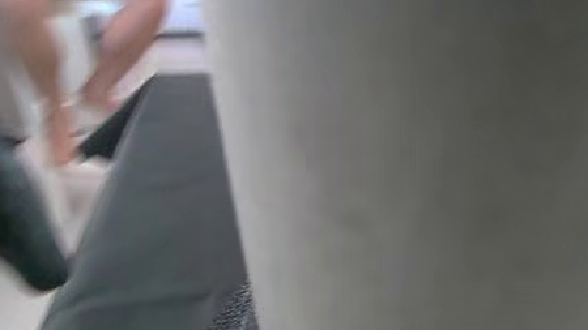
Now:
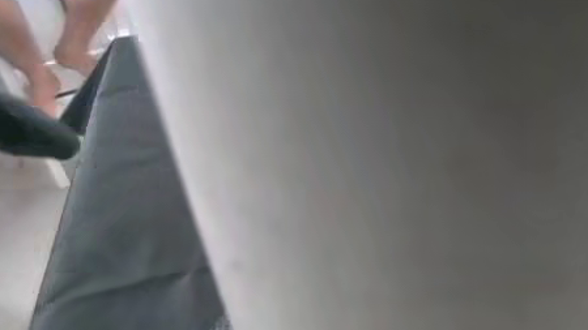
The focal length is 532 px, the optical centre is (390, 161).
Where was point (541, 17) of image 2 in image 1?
out of view
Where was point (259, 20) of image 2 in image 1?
out of view
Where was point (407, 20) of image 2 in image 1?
out of view
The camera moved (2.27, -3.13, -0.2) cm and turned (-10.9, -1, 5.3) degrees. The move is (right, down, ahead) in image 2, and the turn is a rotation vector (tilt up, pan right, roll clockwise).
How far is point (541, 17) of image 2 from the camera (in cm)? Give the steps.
Same point in image 1: out of view, so can't triangulate
Depth ≈ 3.8 cm
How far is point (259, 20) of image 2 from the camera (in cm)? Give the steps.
Same point in image 1: out of view, so can't triangulate
Depth ≈ 4.1 cm
